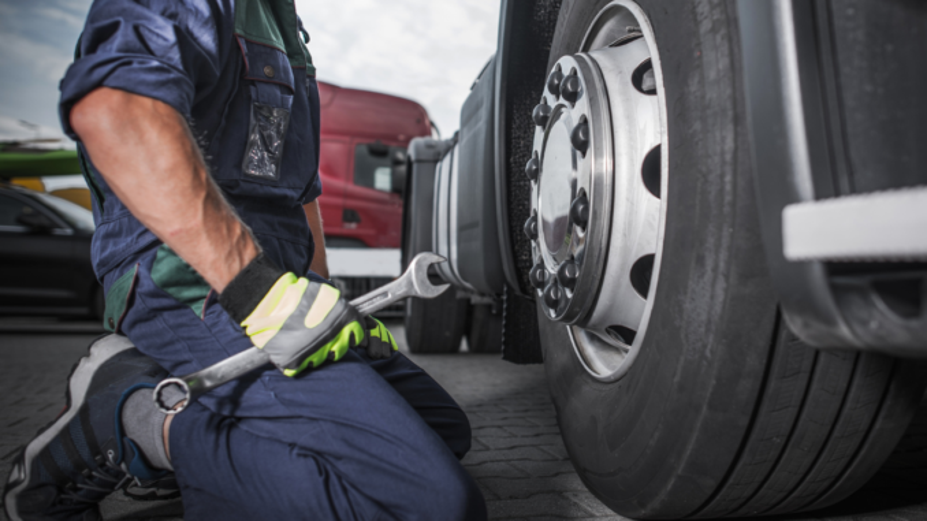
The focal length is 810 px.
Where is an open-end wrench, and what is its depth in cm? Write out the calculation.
Location: (259, 356)
Edge pixels: (155, 402), (445, 260)
Apparent size = √((445 - 155)² + (402 - 260)²) = 323 px
True size ≈ 44.5 cm
Depth = focal length · true size / apparent size = 810 · 44.5 / 323 = 111.6 cm
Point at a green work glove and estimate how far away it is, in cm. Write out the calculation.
Location: (304, 324)
Edge pixels: (242, 322), (387, 332)
Apparent size = √((387 - 242)² + (332 - 322)²) = 145 px
True size ≈ 19.5 cm
Depth = focal length · true size / apparent size = 810 · 19.5 / 145 = 108.9 cm
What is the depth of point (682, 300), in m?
0.928
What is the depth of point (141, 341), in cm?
120.3
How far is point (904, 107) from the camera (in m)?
0.718
